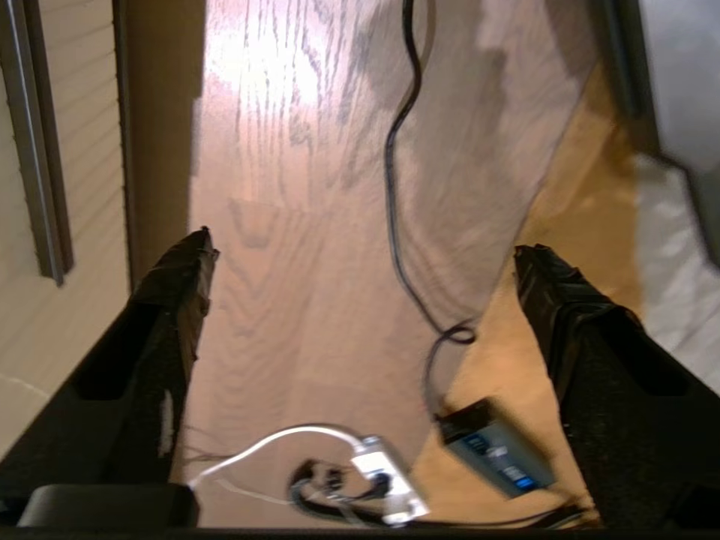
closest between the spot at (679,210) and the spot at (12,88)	spot at (12,88)
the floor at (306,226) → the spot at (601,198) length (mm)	361
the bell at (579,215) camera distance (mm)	Not in the image.
